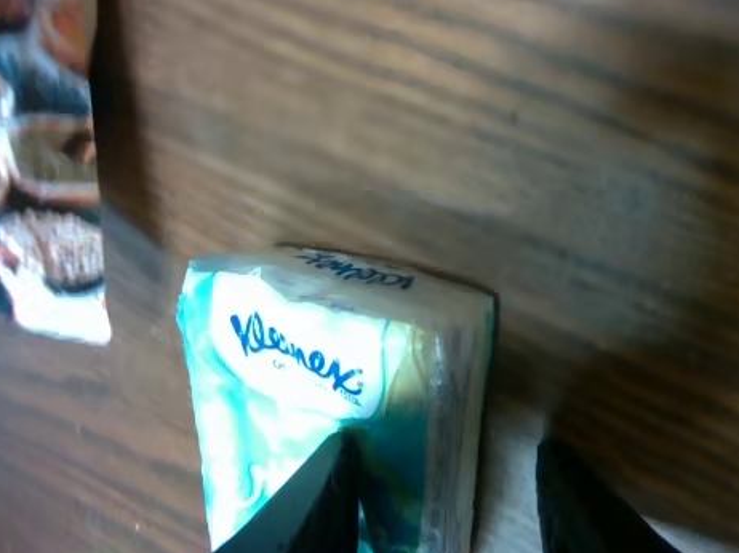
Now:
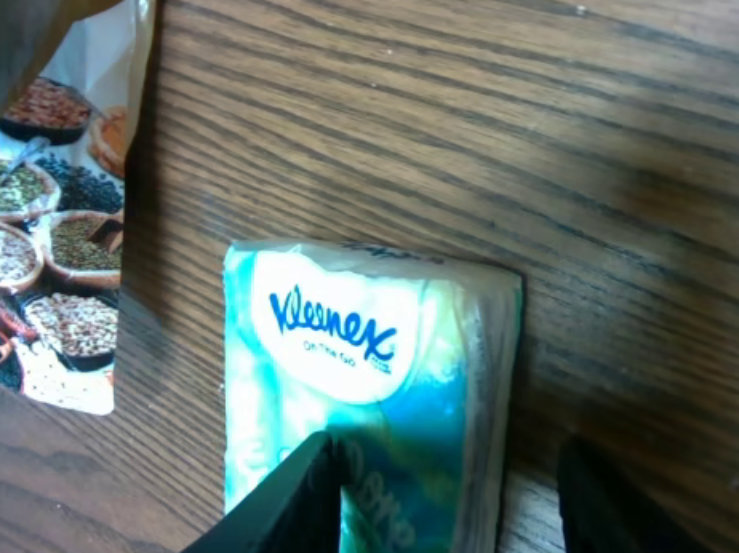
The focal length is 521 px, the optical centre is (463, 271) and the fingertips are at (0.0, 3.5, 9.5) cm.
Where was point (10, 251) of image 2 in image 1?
out of view
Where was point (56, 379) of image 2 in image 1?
[46, 305]
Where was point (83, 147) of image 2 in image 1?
[34, 39]
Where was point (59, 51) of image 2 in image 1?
out of view
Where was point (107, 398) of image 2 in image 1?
[104, 324]
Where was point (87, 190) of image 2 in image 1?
[45, 92]
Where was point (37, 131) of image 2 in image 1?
out of view
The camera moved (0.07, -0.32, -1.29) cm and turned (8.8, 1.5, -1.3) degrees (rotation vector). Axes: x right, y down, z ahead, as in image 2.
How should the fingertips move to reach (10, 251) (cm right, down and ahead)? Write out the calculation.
Match in image 1: out of view, so can't triangulate
Estimated depth ≈ 11.2 cm
Right of the camera ≈ -9.9 cm
Down from the camera ≈ -0.4 cm
Offset = (right, down, depth) - fingertips = (-9.9, -0.4, 11.2) - (0.0, 3.5, 9.5) = (-9.9, -3.9, 1.7) cm
Between the fingers? no
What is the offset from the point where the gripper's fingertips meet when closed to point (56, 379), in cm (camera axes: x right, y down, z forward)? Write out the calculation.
Match in image 1: (46, 305)
Lens distortion: small
Without the rotation = (46, 305) rotated by (-8.8, -1.5, 1.3) degrees = (12, 378)
Parallax in x = 12 - 56 = -44 px
Pixels from centre = 12 - 463 = -451 px
Depth = (focal length × move right - pixels from centre × move ahead) / parallax = (521 × 0.07 - (-451) × (-1.29)) / (-44) = (36.47 - 581.79) / (-44) = -545.32 / (-44) = 12.4 cm
Right of the camera = (x - centre x) × depth / focal length = (56 - 463) × 12.4 / 521 = -9.7 cm
Down from the camera = (y - centre y) × depth / focal length = (379 - 271) × 12.4 / 521 = 2.6 cm
Offset = (right, down, depth) - fingertips = (-9.7, 2.6, 12.4) - (0.0, 3.5, 9.5) = (-9.7, -0.9, 2.9) cm
Between the fingers? no
